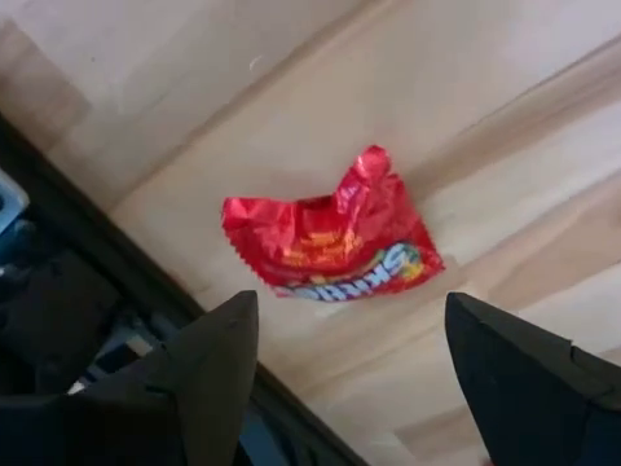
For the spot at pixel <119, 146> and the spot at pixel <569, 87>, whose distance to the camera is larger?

the spot at pixel <119, 146>

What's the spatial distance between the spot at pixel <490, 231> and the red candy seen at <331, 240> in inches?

about 2.7 inches

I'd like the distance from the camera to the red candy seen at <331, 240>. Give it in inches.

about 6.0 inches

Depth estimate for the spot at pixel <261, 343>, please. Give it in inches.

about 8.4 inches

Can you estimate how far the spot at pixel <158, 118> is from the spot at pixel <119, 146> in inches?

about 0.9 inches

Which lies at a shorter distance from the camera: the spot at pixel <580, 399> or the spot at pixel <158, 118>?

the spot at pixel <580, 399>

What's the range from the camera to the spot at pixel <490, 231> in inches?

about 6.7 inches

